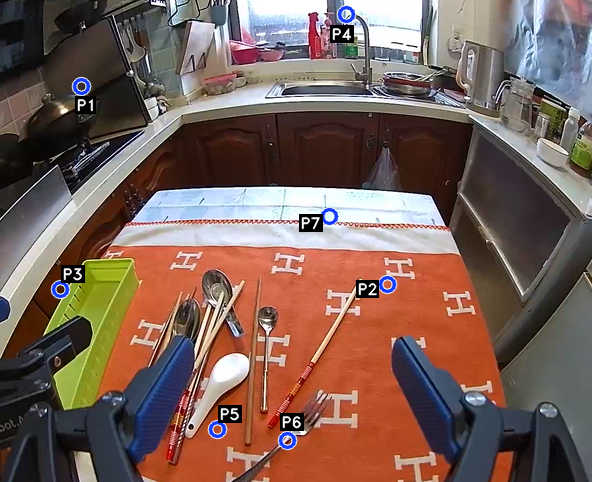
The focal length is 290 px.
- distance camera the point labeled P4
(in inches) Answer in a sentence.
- Measured from the camera, the point labeled P4 is 44.7 in away.
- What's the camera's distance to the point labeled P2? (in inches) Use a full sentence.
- The camera's distance to the point labeled P2 comes out to 15.9 in.
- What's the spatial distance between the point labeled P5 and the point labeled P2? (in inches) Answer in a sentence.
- The distance separating the point labeled P5 and the point labeled P2 is roughly 11.7 in.
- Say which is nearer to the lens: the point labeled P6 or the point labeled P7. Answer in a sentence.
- Between the point labeled P6 and the point labeled P7, the one that comes first in depth is the point labeled P6.
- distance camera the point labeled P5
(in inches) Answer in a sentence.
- From the lens, the point labeled P5 is about 9.9 in away.
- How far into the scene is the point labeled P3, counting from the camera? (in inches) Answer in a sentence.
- Relative to the camera, the point labeled P3 sits at a depth of 16.3 in.
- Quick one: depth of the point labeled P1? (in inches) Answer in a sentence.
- Relative to the camera, the point labeled P1 sits at a depth of 27.8 in.
